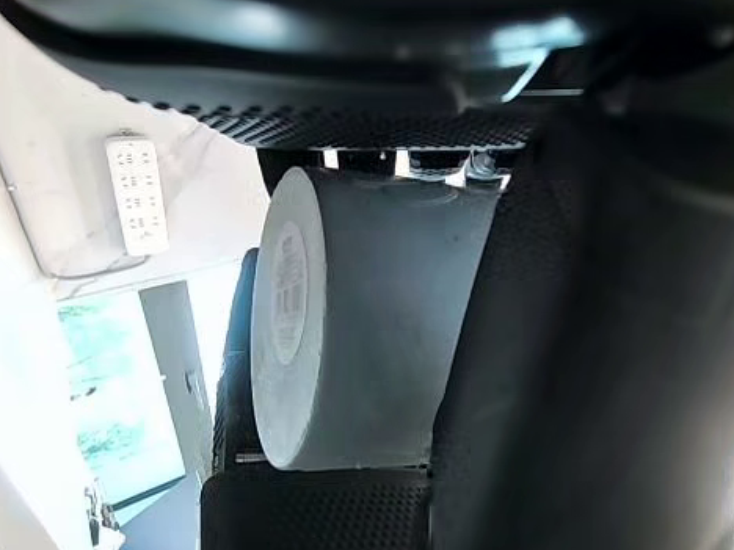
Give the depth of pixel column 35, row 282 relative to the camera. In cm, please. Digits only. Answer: 78.4
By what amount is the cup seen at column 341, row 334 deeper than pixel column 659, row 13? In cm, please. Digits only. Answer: 3.5
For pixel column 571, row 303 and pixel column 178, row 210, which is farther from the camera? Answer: pixel column 178, row 210
